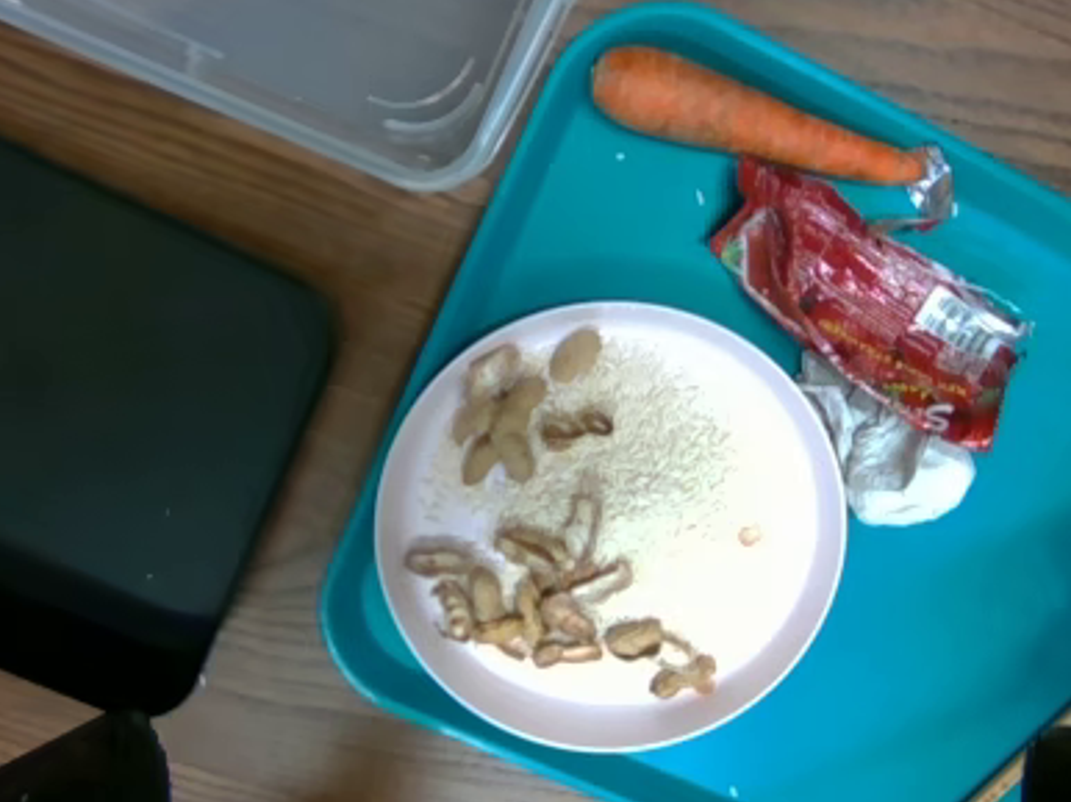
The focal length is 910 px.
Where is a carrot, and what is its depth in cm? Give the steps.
Pixel: (664, 95)
Endpoints: (593, 68), (879, 182)
Size in pixels = √((879 − 593)² + (182 − 68)²) = 308 px
True size ≈ 11.4 cm
Distance from the camera = focal length × true size / size in pixels = 910 × 11.4 / 308 = 33.7 cm
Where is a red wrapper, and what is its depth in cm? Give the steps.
Pixel: (875, 303)
Endpoints: (738, 211), (1001, 396)
Size in pixels = √((1001 − 738)² + (396 − 211)²) = 322 px
True size ≈ 12.3 cm
Distance from the camera = focal length × true size / size in pixels = 910 × 12.3 / 322 = 34.8 cm
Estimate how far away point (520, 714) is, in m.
0.38
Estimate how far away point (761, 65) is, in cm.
33.0
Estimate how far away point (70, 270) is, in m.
0.35
